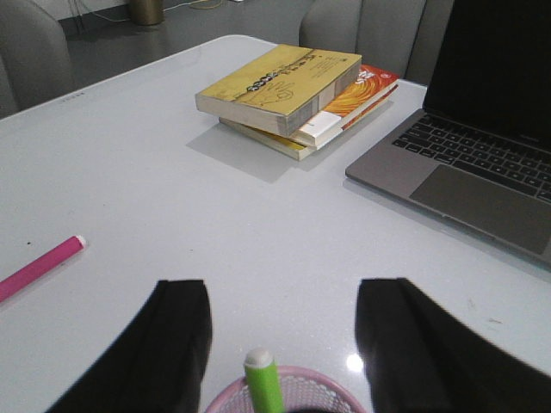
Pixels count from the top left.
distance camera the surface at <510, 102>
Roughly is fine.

21 in.

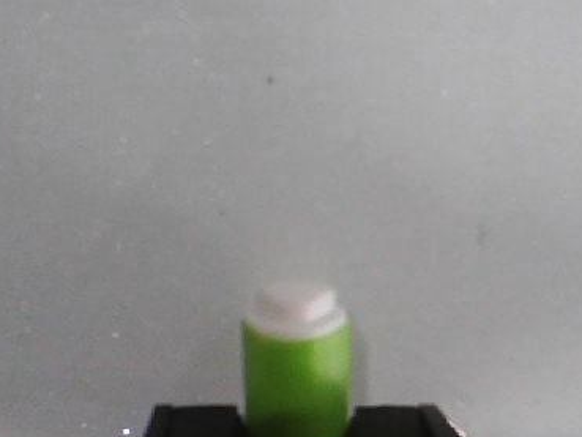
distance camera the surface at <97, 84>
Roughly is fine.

5 in.

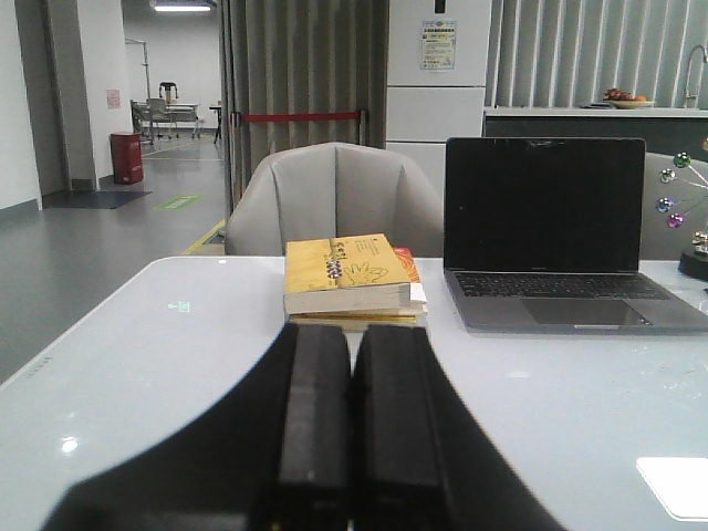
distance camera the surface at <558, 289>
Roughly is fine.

30 in.

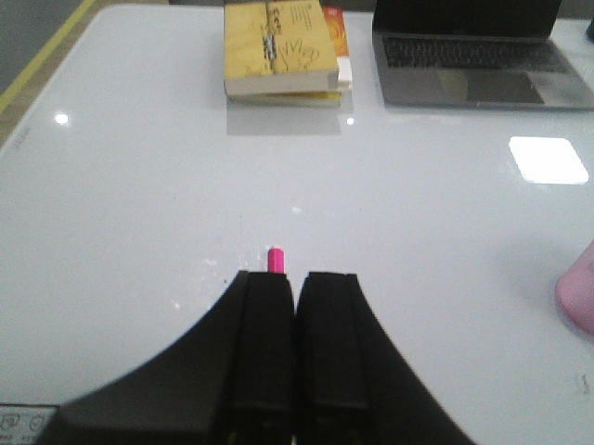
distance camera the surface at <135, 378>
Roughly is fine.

3 in.

